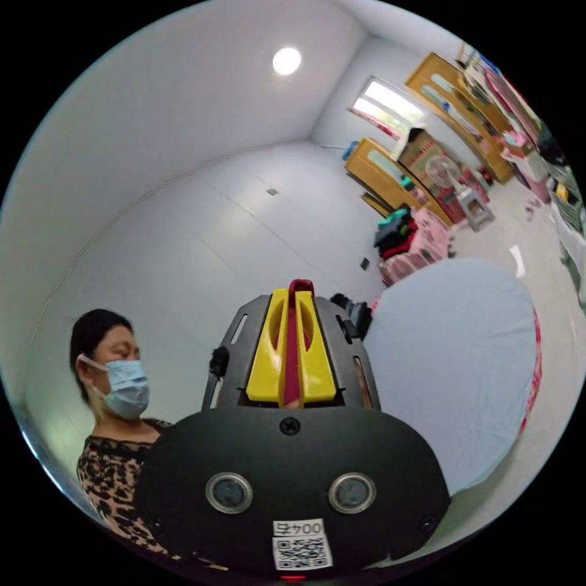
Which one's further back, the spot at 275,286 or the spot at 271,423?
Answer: spot at 275,286
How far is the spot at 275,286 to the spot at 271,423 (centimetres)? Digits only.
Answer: 125.7
